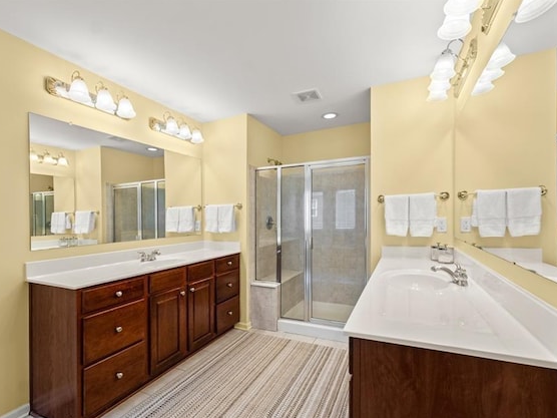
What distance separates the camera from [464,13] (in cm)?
121

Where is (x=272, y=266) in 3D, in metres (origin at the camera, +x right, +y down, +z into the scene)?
(-0.07, 0.67, 3.14)

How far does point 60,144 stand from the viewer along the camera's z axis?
1976 mm

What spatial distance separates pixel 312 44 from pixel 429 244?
5.74ft

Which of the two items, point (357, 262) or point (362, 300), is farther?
point (357, 262)

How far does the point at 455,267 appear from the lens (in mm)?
1842

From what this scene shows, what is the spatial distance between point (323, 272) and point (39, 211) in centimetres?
252

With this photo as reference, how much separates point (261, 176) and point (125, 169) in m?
1.42

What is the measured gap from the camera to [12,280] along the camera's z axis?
164 centimetres

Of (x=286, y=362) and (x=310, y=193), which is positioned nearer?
(x=286, y=362)

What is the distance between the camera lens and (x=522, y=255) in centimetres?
101

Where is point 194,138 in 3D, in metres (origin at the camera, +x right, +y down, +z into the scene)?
(-0.94, -0.78, 3.00)

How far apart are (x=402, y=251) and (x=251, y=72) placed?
6.32 ft

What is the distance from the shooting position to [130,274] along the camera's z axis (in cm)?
184

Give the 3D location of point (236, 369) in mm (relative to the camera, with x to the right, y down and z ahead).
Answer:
(-338, 1298, 2175)

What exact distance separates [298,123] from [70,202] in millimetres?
2530

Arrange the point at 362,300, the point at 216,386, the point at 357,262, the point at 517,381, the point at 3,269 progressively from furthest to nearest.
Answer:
the point at 357,262
the point at 216,386
the point at 3,269
the point at 362,300
the point at 517,381

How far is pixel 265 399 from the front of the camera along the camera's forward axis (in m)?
1.83

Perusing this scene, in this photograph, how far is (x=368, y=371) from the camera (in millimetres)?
891

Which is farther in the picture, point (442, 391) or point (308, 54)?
point (308, 54)

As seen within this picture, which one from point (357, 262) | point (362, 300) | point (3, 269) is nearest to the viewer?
point (362, 300)

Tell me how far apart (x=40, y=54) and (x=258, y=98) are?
5.46 feet

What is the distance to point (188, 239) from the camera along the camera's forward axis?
9.96 feet
